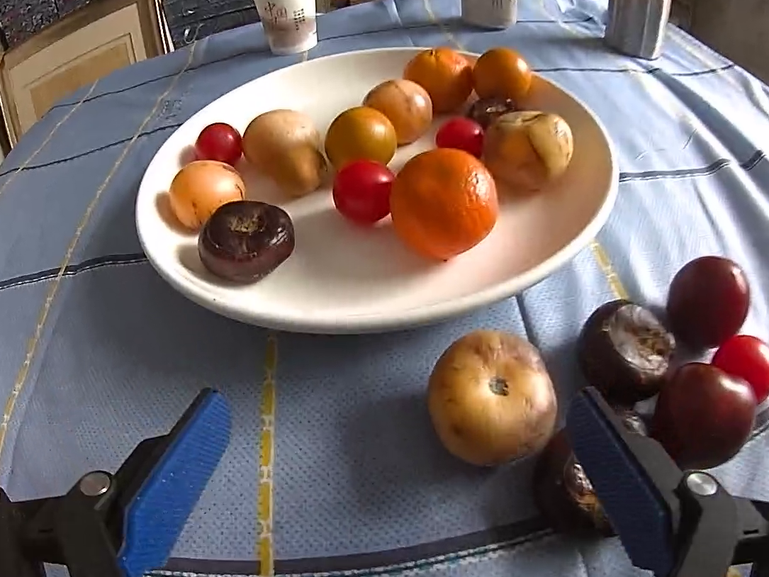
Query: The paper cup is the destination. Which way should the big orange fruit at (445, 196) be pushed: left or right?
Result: left
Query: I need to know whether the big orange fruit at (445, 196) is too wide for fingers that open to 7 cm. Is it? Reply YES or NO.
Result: NO.
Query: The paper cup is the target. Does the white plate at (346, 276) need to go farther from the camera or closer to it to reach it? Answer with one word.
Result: farther
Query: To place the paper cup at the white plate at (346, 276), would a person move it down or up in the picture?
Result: down
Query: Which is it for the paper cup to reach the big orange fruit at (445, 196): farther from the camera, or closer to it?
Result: closer
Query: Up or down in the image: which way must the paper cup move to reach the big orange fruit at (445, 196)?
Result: down
